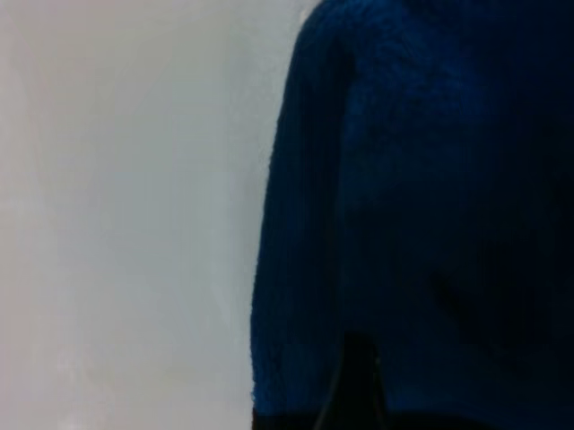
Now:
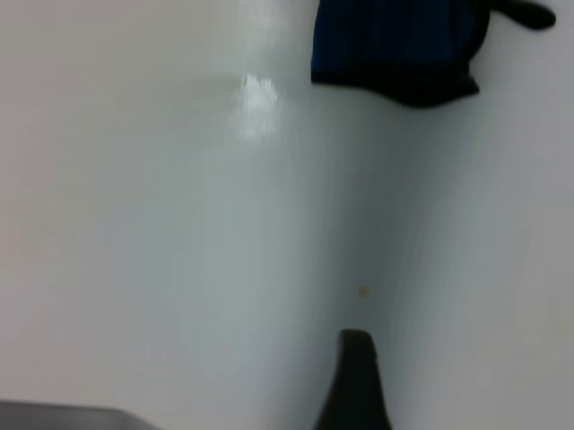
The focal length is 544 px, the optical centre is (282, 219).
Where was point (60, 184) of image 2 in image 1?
out of view
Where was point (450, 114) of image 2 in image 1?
out of view
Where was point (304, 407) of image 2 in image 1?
out of view
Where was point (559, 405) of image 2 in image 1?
out of view
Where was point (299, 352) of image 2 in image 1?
out of view
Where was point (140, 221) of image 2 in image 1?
out of view
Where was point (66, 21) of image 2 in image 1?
out of view
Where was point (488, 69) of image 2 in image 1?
out of view
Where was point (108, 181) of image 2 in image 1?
out of view
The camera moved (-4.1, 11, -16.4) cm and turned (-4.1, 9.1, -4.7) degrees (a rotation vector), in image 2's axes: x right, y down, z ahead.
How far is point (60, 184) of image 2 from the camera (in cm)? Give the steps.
In image 1: out of view, so can't triangulate
Depth by eye ≈ 34.2 cm
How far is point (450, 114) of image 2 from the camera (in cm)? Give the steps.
In image 1: out of view, so can't triangulate
Depth by eye ≈ 32.9 cm
